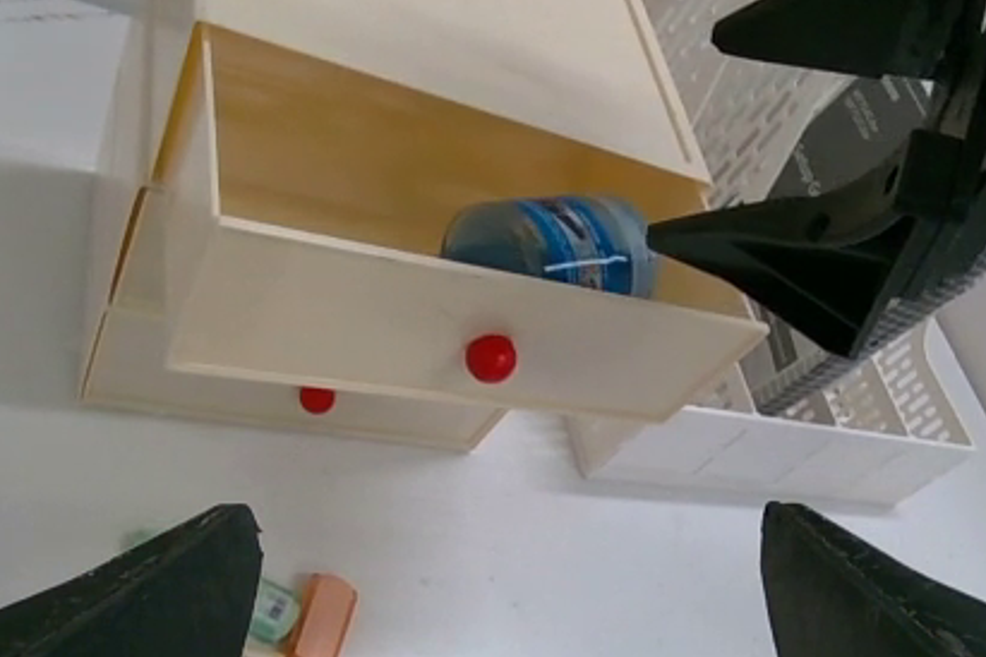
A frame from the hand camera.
Query: Which side of the drawer @ [317, 178] would you tap to send it away from the middle of the picture, left or right?
Result: right
Query: Would the drawer @ [317, 178] sit on the left once the photo is rotated through 180 degrees?
Result: no
